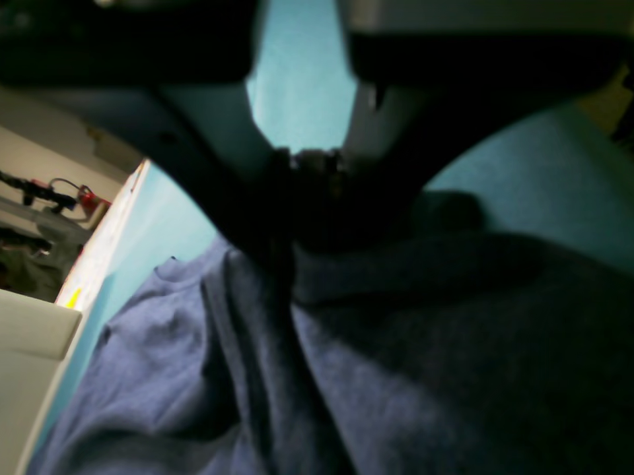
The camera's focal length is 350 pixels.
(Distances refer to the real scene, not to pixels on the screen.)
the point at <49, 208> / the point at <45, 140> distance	2175 mm
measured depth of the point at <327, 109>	221 mm
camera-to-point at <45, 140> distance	3129 mm
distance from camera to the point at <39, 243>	1461 mm
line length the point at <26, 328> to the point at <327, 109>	676 mm
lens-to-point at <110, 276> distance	611 mm
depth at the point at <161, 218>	487 mm
